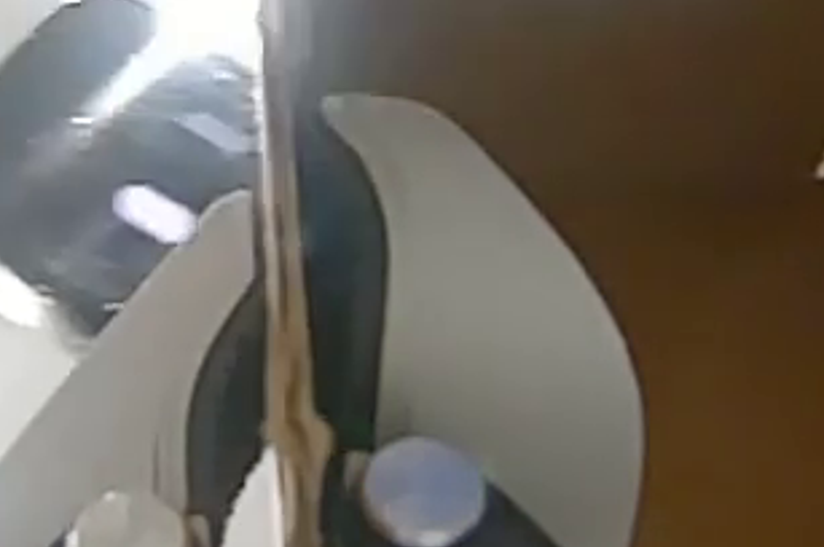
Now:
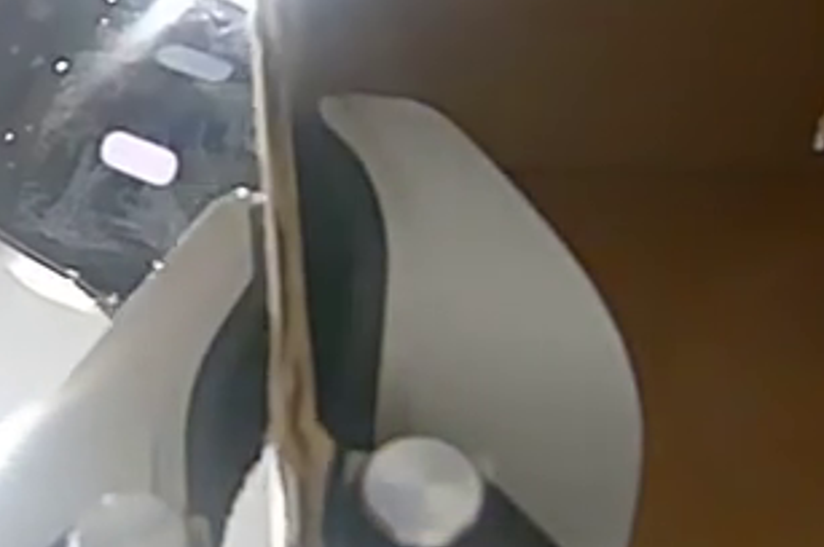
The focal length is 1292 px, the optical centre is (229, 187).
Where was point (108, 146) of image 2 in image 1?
[125, 199]
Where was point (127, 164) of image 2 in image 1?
[142, 219]
